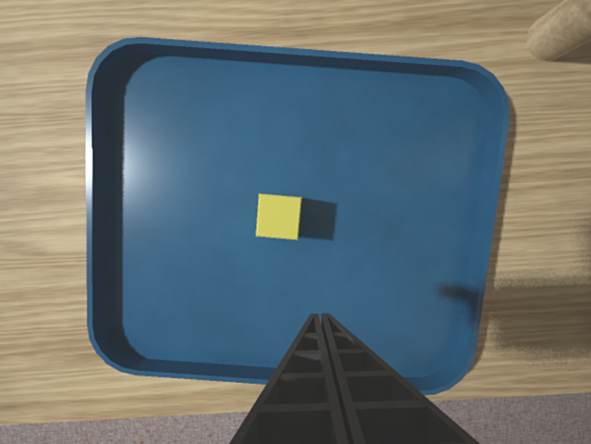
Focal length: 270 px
What is the distance between the camera and the tray at pixel x=313, y=137? Measure in inches.
Looks like 8.2 in.
Work out which of the block at pixel x=278, y=216 and the surface at x=252, y=393 is closer to the camera.
I'd say the block at pixel x=278, y=216.
Work out which of the surface at x=222, y=354 and the surface at x=224, y=438 is closer to the camera.
Going with the surface at x=222, y=354.
